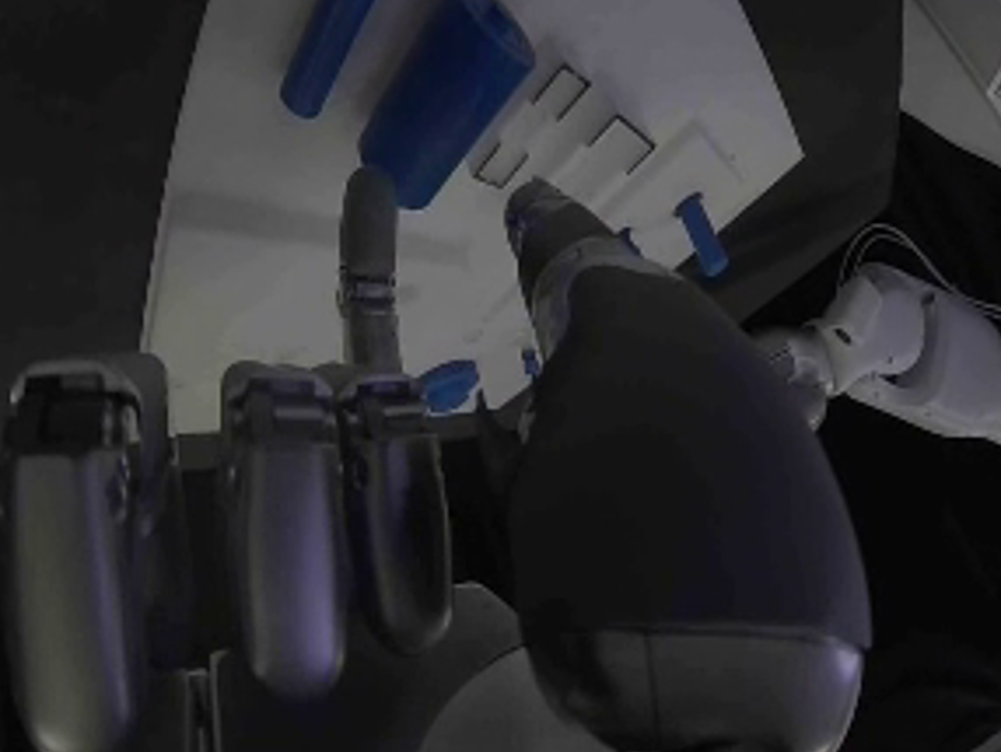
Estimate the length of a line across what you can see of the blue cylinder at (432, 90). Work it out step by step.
True span ≈ 2.9 cm
Endpoints: (399, 70), (488, 124)
Span in pixels = sqrt((488 - 399)^2 + (124 - 70)^2) = 104 px
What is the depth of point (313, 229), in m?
0.19
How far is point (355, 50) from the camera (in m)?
0.13
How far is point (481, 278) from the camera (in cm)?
27.3
